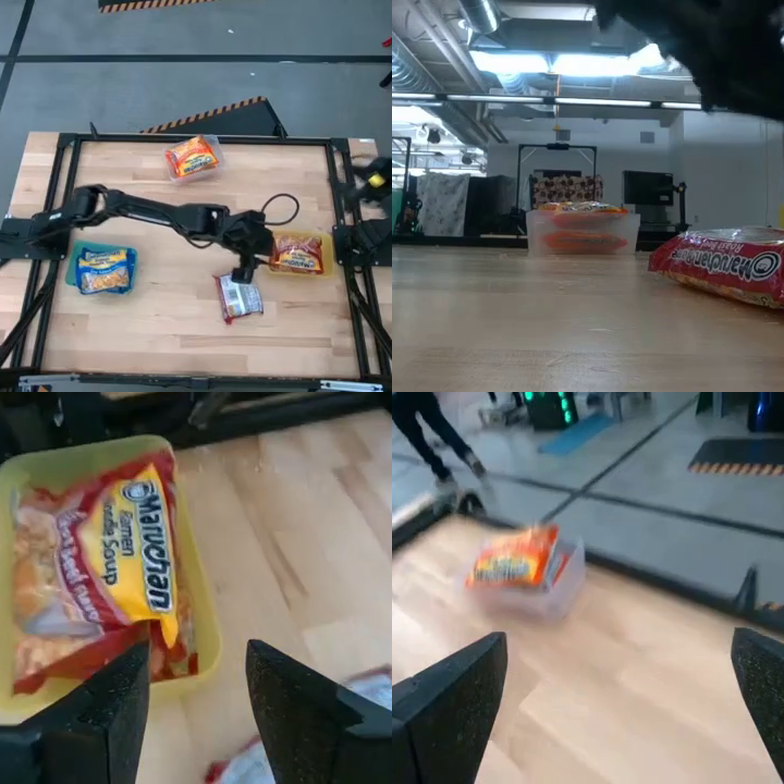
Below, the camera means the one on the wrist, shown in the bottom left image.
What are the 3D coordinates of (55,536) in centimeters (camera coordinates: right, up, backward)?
(-7.7, 2.8, -18.7)

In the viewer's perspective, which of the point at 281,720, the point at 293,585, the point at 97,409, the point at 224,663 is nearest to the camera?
the point at 281,720

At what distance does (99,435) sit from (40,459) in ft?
0.301

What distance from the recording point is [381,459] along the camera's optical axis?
13.32 inches

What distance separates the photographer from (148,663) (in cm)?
8.9

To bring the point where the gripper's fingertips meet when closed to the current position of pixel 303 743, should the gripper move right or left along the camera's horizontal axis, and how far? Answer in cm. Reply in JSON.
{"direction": "right", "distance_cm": 2.1}

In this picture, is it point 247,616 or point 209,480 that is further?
point 209,480

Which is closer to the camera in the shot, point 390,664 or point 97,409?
point 390,664

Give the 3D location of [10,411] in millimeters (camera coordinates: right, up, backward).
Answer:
(-148, 141, -268)

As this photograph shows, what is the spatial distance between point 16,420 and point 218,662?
0.813 feet

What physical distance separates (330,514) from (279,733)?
0.258 m

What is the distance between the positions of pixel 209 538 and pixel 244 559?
33 mm

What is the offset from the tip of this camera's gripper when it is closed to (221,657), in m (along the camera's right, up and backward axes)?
(0.017, -0.027, -0.131)

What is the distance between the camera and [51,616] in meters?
0.168

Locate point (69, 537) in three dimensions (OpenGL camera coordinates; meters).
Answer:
(-0.068, 0.027, -0.184)

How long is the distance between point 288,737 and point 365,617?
0.675 feet

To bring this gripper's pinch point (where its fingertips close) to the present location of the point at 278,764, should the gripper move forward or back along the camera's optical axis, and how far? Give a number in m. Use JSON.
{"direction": "back", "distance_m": 0.025}

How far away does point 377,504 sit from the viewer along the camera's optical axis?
12.28 inches

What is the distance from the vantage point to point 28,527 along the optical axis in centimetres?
19.6

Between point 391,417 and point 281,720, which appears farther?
point 391,417

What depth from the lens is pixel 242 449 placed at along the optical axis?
0.339 meters

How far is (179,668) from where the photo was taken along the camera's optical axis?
0.544ft

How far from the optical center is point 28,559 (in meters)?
0.185

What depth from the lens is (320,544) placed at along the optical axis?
0.290m

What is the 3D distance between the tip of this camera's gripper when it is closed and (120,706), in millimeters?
48

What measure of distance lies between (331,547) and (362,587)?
40mm

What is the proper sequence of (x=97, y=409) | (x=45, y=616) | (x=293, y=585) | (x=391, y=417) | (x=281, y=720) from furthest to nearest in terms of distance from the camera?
(x=391, y=417)
(x=97, y=409)
(x=293, y=585)
(x=45, y=616)
(x=281, y=720)
